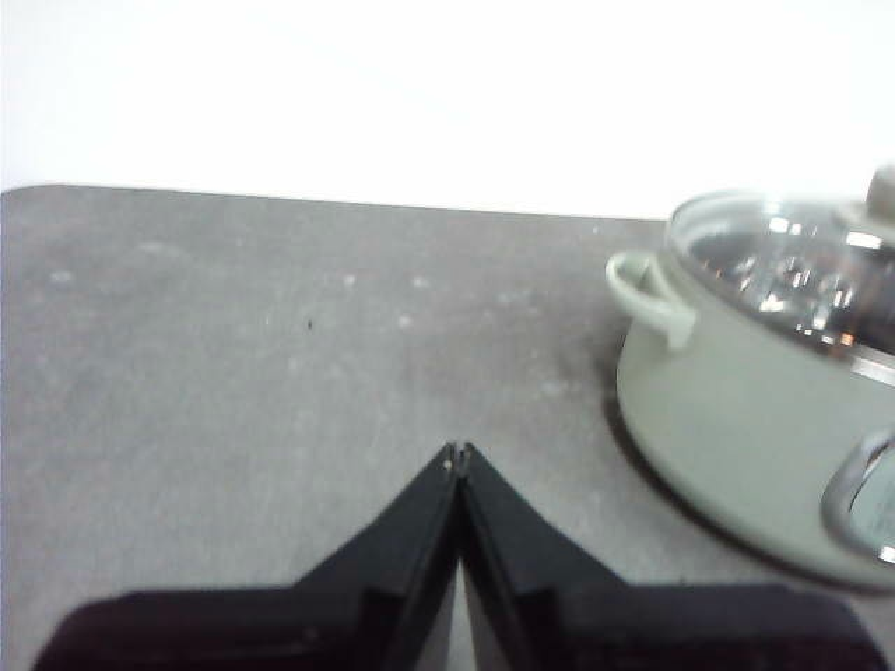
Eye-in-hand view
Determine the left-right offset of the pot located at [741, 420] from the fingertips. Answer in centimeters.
right 14.3
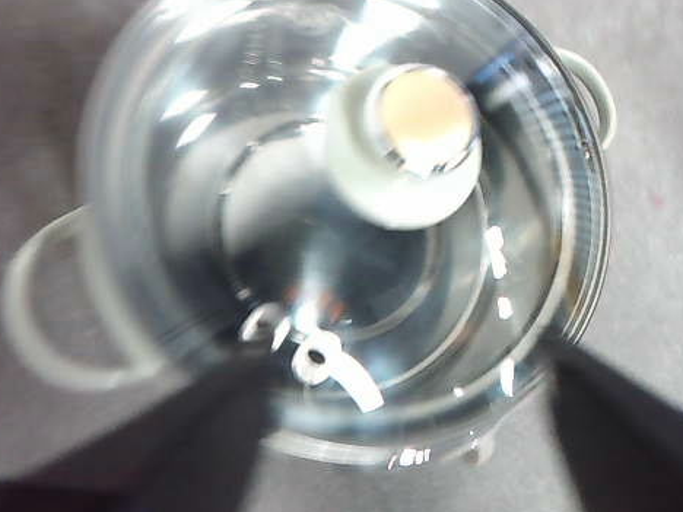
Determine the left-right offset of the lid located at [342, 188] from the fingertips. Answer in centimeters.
left 2.8
